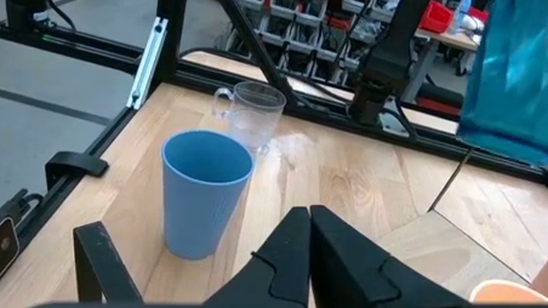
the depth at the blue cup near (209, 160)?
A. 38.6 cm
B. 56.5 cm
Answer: A
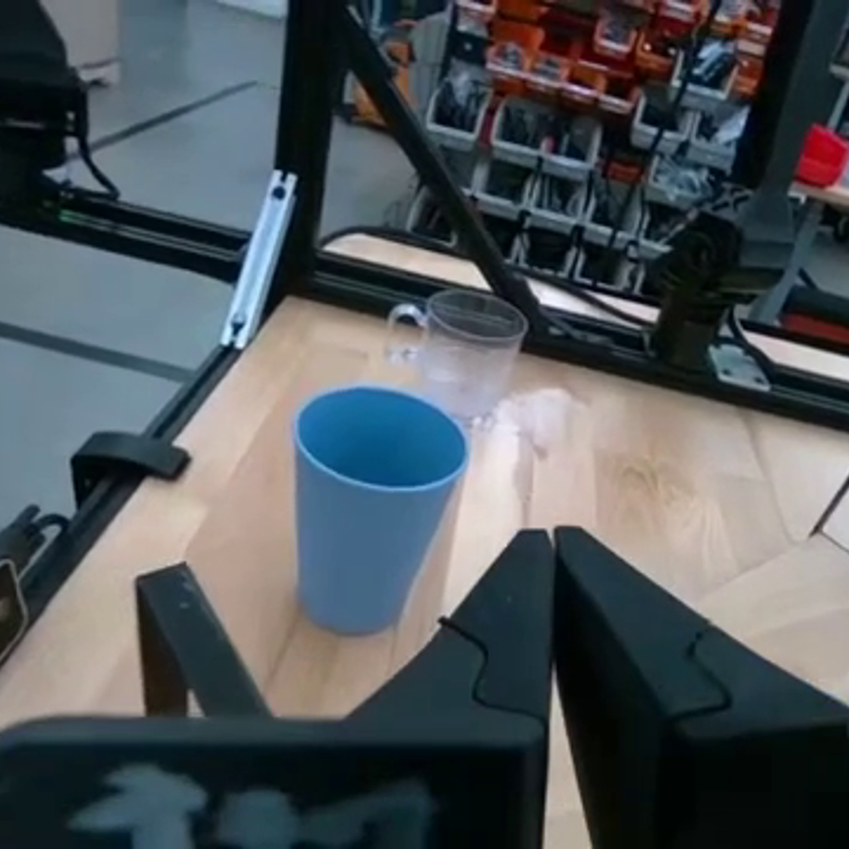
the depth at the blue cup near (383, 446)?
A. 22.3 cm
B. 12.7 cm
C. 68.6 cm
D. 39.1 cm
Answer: D
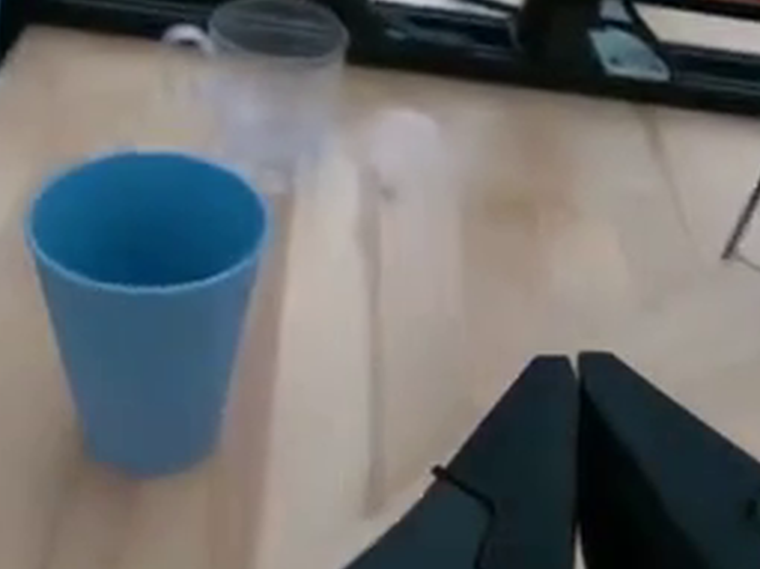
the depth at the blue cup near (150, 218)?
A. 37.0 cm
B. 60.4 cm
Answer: A
